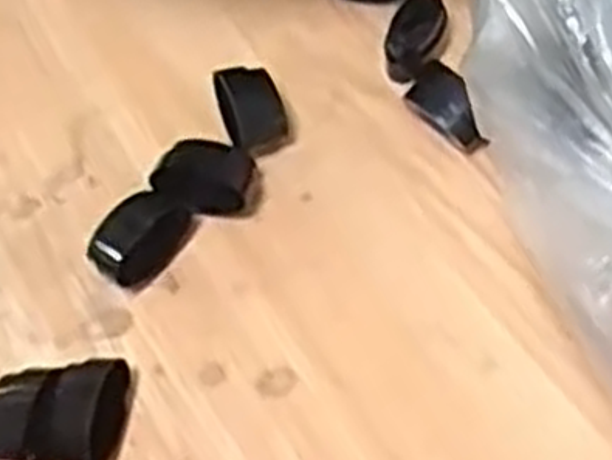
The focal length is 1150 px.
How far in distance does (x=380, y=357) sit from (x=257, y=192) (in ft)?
0.242

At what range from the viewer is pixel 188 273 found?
396 millimetres

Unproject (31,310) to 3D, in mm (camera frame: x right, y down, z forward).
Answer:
(-90, 26, 393)

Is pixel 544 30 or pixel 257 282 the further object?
pixel 257 282

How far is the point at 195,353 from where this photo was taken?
0.378 metres

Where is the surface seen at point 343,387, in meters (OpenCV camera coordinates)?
(0.012, 0.050, 0.371)

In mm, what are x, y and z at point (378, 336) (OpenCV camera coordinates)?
(24, 35, 379)

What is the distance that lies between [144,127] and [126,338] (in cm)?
8.7

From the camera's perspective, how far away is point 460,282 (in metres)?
0.384

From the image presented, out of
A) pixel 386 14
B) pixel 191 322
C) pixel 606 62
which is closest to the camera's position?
pixel 606 62

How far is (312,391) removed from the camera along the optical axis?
0.371 m

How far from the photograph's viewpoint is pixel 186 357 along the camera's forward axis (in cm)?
37.8

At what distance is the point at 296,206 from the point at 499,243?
2.83 inches

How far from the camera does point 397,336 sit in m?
0.378

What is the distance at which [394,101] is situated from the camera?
0.419 m

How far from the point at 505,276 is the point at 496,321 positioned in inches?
0.62

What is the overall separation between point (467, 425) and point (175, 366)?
95 mm

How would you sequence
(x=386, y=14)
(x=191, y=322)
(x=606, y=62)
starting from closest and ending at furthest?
(x=606, y=62)
(x=191, y=322)
(x=386, y=14)

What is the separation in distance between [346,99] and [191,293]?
0.302ft

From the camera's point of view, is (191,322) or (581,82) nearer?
(581,82)

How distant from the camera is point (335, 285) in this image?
1.274ft

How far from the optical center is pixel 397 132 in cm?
41.2

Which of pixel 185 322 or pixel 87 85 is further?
pixel 87 85
